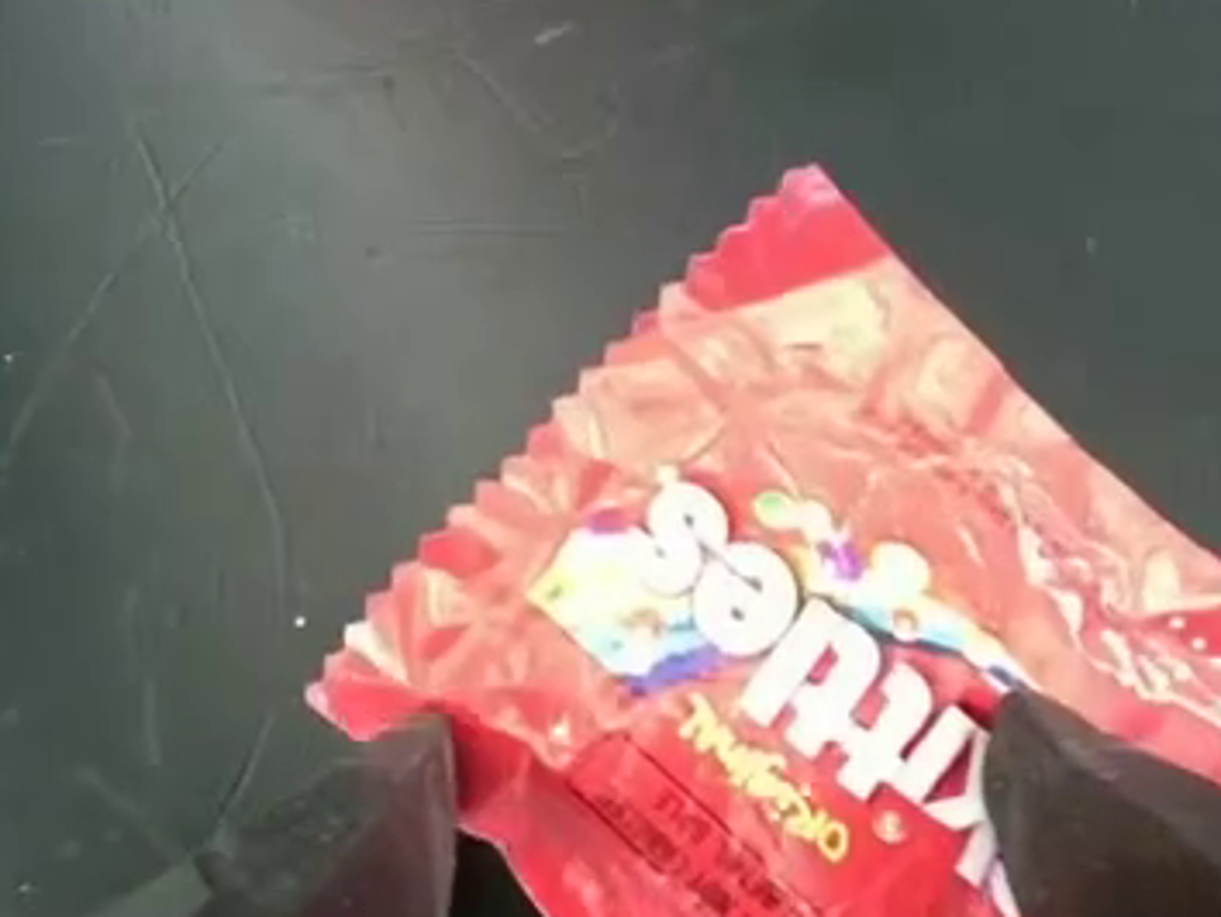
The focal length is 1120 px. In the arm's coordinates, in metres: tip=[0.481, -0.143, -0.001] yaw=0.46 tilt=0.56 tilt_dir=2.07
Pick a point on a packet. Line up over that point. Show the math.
Packet: pixel (843, 729)
Going straight down, the gripper lands at: (723, 772)
Error right in the picture ≈ 0.010 m
Error up in the picture ≈ 0.004 m
Picture right, in the arm's axes = (cos(yaw), sin(yaw)) = (cos(0.46), sin(0.46)) = (0.896, 0.444)
Picture up, in the arm's axes = (-sin(yaw), cos(yaw)) = (-0.444, 0.896)
Move = error right × picture right + error up × picture up = 0.010 × (0.896, 0.444) + 0.004 × (-0.444, 0.896) = (0.007, 0.008) m
Goal = tip + move = (0.481, -0.143) + (0.007, 0.008) = (0.488, -0.135) m
Distance to move = √(0.007² + 0.008²) = 0.011 m
Lined up before the move (within 0.02 m)? 0.011 < 0.02, so yes
